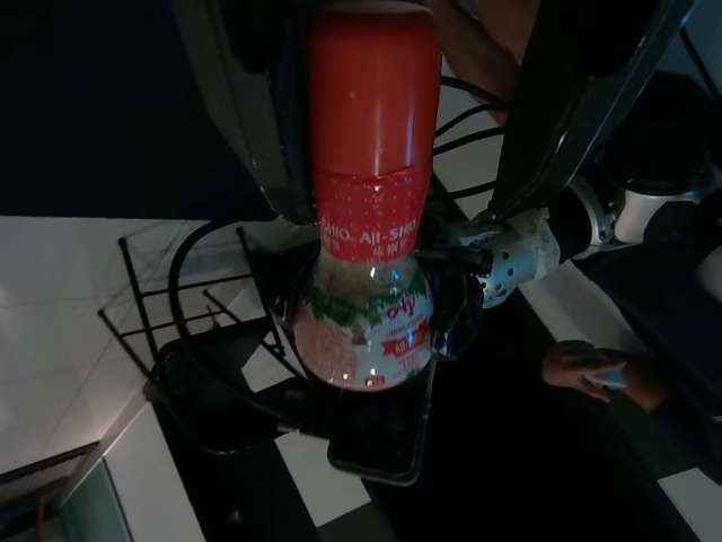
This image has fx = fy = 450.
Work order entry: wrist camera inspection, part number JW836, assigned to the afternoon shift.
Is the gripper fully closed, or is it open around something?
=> It is partly open, with its jaws on either side of a bottle.
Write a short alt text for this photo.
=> Robot gripper holding a seasoning bottle
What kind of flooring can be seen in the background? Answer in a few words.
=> Pale, glossy floor tiles
From where this photo was taken, how far away is the spot at (416, 108)? Give it in cm. Tell me briefly.
=> 8.3 centimetres.
The spot at (628, 372) and the spot at (381, 131): which is further from the camera? Answer in a sentence.
=> The spot at (628, 372) lies farther out.
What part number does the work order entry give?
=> The part number given is JW836.
From the viewpoint of this shot, is the red cap at (371, 101) under 10 centimetres away?
=> yes
